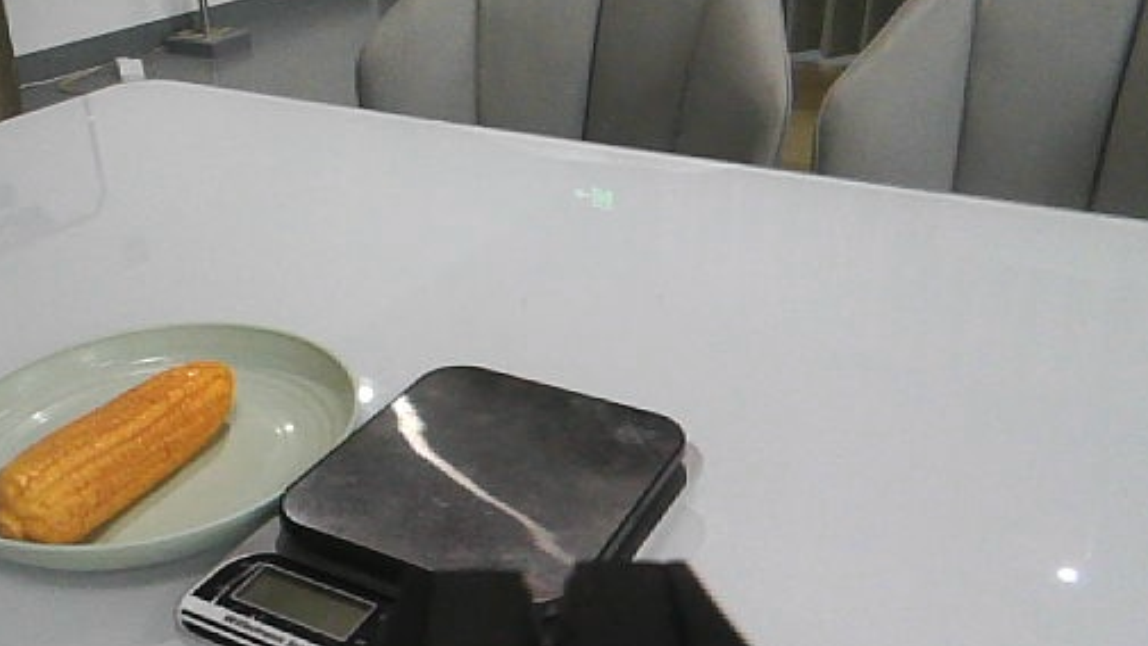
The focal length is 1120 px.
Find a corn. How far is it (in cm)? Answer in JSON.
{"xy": [105, 460], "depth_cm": 48.6}
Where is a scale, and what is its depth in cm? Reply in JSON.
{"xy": [494, 471], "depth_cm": 47.3}
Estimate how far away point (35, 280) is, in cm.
74.9
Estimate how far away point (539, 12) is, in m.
1.270
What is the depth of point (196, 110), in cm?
109.4
